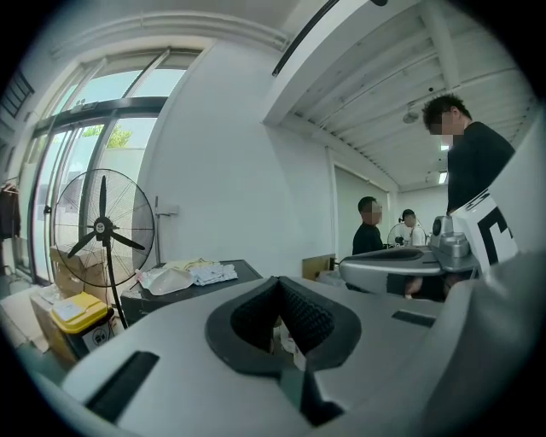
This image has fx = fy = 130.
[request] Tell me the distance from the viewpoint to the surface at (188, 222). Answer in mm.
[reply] It's roughly 945 mm from the lens.
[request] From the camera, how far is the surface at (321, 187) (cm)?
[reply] Roughly 173.2 cm from the viewpoint.
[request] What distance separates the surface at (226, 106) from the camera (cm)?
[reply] Depth: 112.4 cm.
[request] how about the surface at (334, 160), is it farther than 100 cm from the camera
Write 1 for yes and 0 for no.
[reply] 1
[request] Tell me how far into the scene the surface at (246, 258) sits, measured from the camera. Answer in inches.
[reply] It's about 46.2 in away.
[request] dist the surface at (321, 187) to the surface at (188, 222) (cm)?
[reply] That's roughly 163.8 cm.
